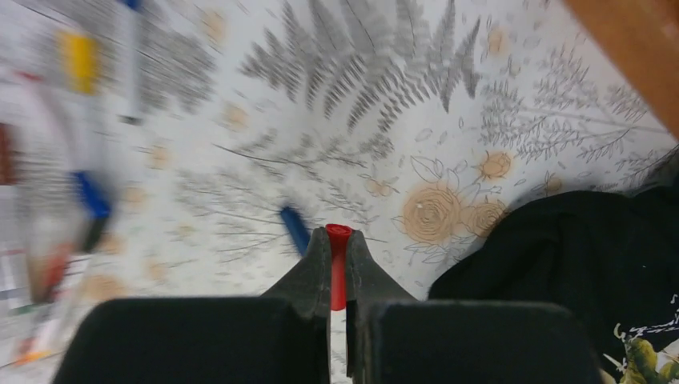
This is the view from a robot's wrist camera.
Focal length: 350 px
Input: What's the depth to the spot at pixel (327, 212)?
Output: 24.9 centimeters
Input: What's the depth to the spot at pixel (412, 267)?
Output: 25.8 centimeters
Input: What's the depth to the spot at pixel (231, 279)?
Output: 26.1 centimeters
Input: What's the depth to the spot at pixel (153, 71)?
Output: 22.9 centimeters
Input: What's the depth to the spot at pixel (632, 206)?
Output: 21.5 centimeters
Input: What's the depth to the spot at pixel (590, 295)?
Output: 21.4 centimeters
